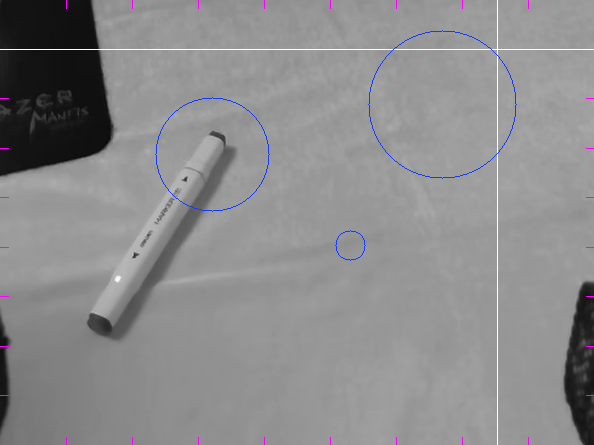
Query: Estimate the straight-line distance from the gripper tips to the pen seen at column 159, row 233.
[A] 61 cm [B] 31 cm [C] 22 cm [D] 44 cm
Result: B
